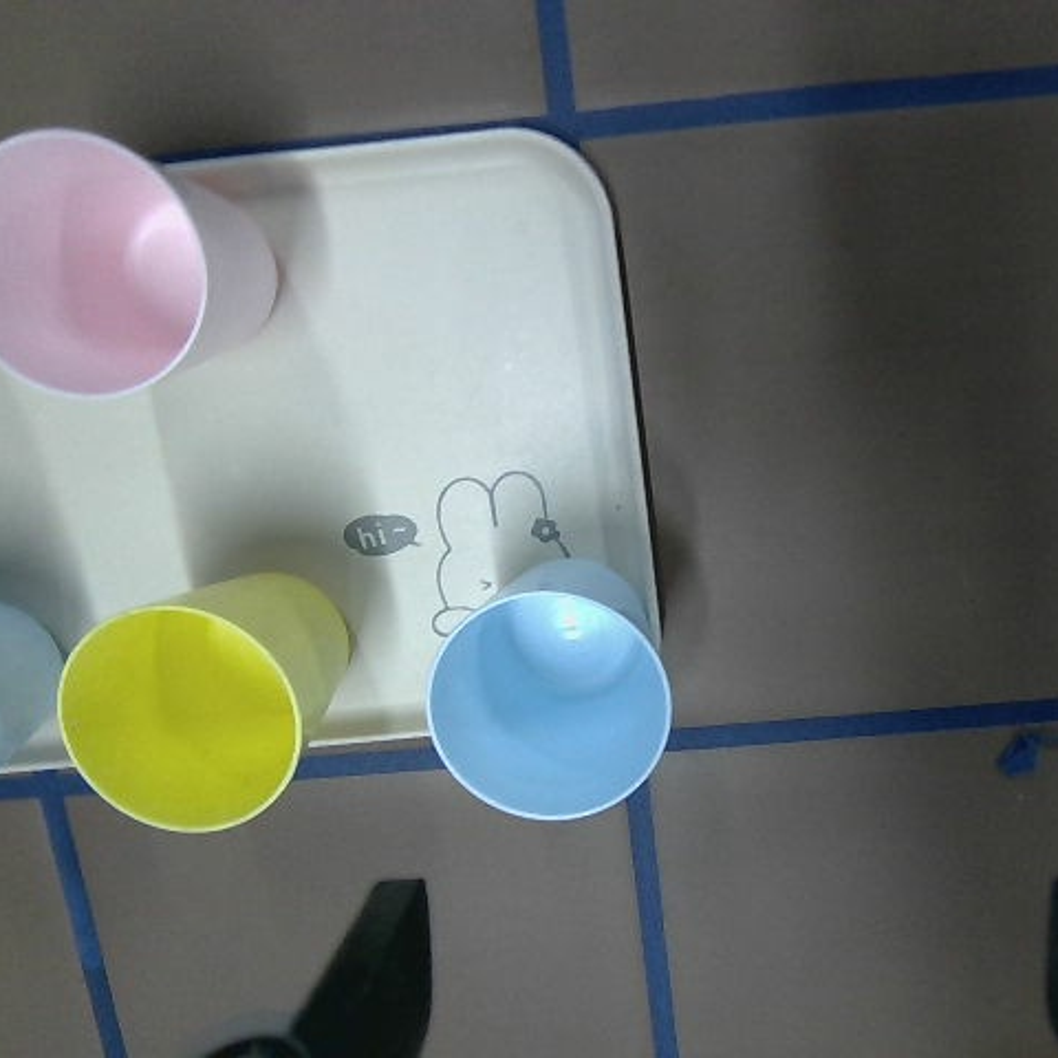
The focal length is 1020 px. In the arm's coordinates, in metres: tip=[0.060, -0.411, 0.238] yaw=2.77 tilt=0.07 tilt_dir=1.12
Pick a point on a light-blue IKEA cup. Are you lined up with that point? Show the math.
Light-blue IKEA cup: pixel (547, 684)
Spot straight below the gripper: (708, 570)
Offset right in the picture ≈ -0.063 m
Offset up in the picture ≈ -0.042 m
Picture right, in the arm's axes = (cos(yaw), sin(yaw)) = (cos(2.77), sin(2.77)) = (-0.932, 0.363)
Picture up, in the arm's axes = (-sin(yaw), cos(yaw)) = (-0.363, -0.932)
Move = offset right × picture right + offset up × picture up = -0.063 × (-0.932, 0.363) + (-0.042) × (-0.363, -0.932) = (0.074, 0.016) m
Goal = tip + move = (0.060, -0.411) + (0.074, 0.016) = (0.134, -0.395) m
Length of the move = √(0.074² + 0.016²) = 0.076 m
Lined up (within 0.02 m)? 0.076 ≥ 0.02, so no
